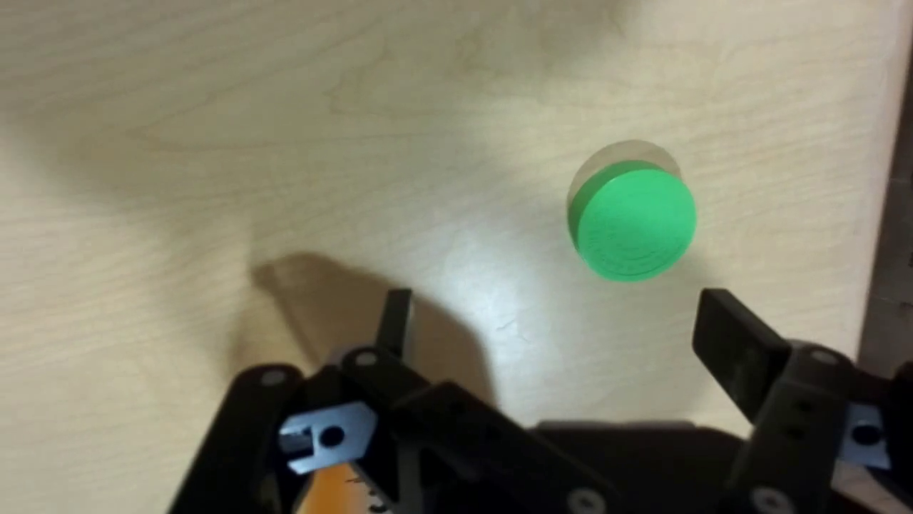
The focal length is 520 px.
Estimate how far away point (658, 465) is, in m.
0.09
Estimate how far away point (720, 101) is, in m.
0.29
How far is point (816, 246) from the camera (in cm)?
33.8
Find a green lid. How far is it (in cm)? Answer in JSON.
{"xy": [632, 213], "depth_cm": 29.3}
